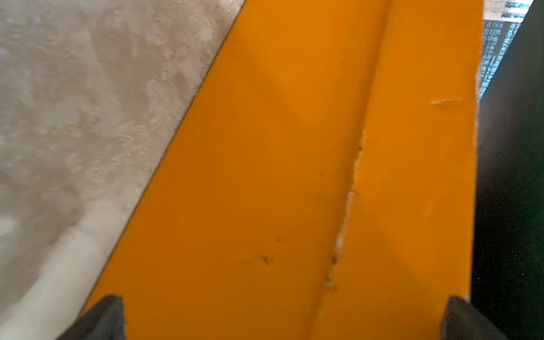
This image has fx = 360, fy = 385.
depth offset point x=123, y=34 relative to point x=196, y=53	-4 centimeters.
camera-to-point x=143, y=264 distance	13 centimeters.
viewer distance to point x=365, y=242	12 centimeters.
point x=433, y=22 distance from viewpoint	14 centimeters.
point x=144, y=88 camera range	13 centimeters.
